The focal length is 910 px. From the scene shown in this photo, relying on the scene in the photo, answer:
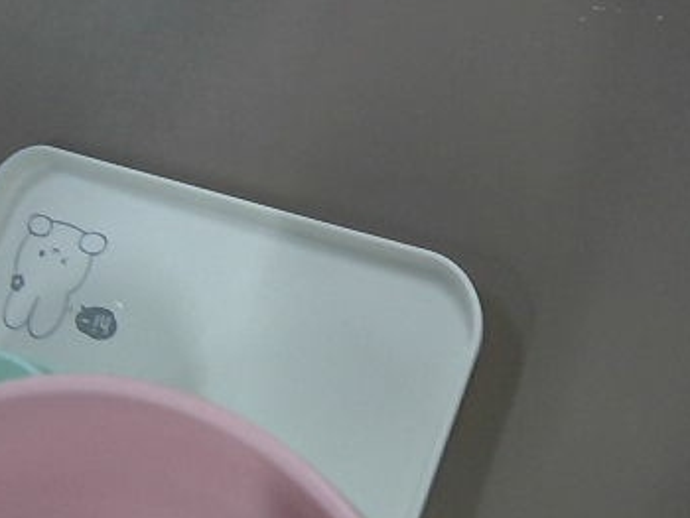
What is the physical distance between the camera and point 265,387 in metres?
0.418

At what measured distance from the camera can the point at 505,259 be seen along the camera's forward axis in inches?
15.21

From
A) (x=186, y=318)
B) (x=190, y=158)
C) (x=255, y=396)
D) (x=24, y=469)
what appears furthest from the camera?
(x=190, y=158)

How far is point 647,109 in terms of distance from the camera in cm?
37.9

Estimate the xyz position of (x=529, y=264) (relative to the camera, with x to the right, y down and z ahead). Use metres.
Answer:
(0.078, 0.003, 0.381)

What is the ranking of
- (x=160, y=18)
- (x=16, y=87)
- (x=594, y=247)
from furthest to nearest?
(x=16, y=87), (x=160, y=18), (x=594, y=247)

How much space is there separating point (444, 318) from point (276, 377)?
0.084 metres

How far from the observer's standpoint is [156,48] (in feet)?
1.692

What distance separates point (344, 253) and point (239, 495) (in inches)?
9.51

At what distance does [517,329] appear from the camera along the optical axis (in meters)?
0.375

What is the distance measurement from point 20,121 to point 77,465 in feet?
1.309

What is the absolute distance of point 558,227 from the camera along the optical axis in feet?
1.248

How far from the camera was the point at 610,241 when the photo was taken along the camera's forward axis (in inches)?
14.52

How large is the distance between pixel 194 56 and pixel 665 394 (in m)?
0.306

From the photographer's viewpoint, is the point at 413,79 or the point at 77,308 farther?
the point at 77,308

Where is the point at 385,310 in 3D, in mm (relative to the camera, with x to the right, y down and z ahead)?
(18, 23, 402)

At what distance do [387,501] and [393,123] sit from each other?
174mm

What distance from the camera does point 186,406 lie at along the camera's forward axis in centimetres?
17.6

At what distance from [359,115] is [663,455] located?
21.1 centimetres

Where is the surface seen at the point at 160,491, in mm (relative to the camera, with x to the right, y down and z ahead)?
(-39, 49, 193)

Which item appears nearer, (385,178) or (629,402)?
(629,402)

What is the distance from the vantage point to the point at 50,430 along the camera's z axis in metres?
0.187

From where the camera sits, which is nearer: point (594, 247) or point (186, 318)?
point (594, 247)
